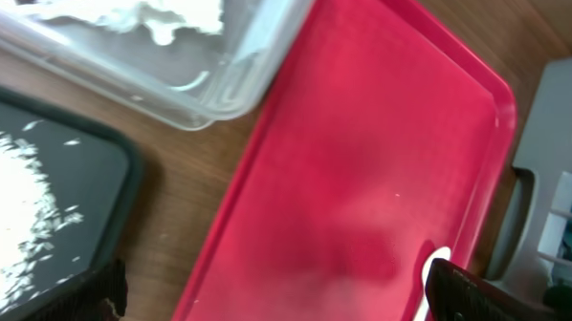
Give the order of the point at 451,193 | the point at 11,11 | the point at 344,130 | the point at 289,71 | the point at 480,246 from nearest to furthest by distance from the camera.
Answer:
the point at 11,11
the point at 289,71
the point at 344,130
the point at 451,193
the point at 480,246

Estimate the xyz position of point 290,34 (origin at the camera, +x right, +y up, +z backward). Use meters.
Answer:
(0.002, 0.065, -0.160)

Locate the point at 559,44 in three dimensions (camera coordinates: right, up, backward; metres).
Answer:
(0.382, 0.163, -0.442)

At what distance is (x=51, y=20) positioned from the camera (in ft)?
0.645

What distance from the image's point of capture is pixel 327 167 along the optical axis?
29.3 centimetres

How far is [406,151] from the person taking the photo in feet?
1.087

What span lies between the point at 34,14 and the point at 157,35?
7.2cm

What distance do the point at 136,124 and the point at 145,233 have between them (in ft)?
0.271

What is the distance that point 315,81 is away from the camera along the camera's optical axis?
28.3 centimetres

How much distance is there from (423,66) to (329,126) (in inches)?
5.28

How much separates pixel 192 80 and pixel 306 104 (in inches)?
3.97

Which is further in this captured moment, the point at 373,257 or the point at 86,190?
the point at 373,257

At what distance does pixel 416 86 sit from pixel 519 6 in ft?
0.691

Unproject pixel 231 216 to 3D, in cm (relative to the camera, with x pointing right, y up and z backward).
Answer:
(-4.5, -4.7, -25.7)

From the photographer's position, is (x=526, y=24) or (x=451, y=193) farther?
(x=526, y=24)

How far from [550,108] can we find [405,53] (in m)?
0.233

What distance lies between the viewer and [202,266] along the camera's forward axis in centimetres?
24.7

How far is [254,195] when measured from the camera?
265mm

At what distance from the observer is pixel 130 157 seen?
22.4cm

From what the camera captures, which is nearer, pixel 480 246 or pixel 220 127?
pixel 220 127

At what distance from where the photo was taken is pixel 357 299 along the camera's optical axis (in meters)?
0.314

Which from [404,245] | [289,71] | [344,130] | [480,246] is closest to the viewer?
[289,71]

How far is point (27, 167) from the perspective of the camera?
19.8 centimetres
